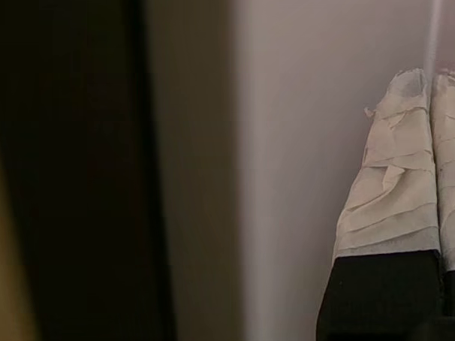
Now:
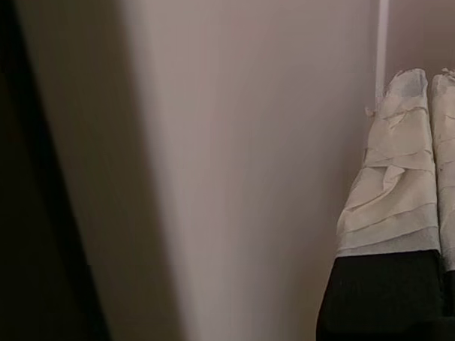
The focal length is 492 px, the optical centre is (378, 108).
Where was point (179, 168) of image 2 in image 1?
[262, 182]
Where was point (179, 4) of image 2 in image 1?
[282, 61]
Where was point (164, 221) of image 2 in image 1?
[243, 225]
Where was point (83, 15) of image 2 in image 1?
[203, 66]
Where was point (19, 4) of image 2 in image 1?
[150, 56]
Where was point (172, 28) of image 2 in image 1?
[274, 78]
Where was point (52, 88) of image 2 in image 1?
[165, 119]
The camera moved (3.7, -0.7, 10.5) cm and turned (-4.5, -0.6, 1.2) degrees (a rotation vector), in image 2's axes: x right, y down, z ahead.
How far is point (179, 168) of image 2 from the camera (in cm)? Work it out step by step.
Same point in image 1: (262, 182)
Lens distortion: small
Corrected for the turn = (262, 182) rotated by (4.5, 0.6, -1.2) degrees = (270, 145)
Parallax in x = 270 - 179 = 91 px
Pixels from centre = 270 - 378 = -108 px
Depth = (focal length * move right - pixels from centre * move ahead) / parallax = (492 * 3.7 - (-108) * 10.5) / 91 = (1820.4 - (-1134)) / 91 = 2954.4 / 91 = 32.5 cm
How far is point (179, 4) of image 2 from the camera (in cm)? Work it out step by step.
Same point in image 1: (282, 61)
Lens distortion: small
Corrected for the turn = (282, 61) rotated by (4.5, 0.6, -1.2) degrees = (285, 24)
Parallax in x = 285 - 179 = 106 px
Pixels from centre = 285 - 378 = -93 px
Depth = (focal length * move right - pixels from centre * move ahead) / parallax = (492 * 3.7 - (-93) * 10.5) / 106 = (1820.4 - (-976.5)) / 106 = 2796.9 / 106 = 26.4 cm
